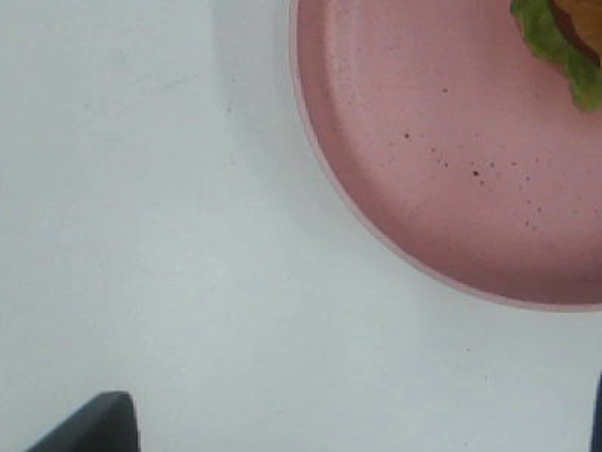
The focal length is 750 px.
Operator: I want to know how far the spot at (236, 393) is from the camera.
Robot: 32.2 cm
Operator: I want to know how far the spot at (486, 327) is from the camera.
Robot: 30.9 cm
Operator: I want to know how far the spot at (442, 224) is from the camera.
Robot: 30.6 cm
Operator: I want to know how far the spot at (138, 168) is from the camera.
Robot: 32.4 cm
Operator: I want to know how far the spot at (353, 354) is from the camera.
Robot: 31.6 cm
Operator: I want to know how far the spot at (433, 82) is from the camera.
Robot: 30.5 cm
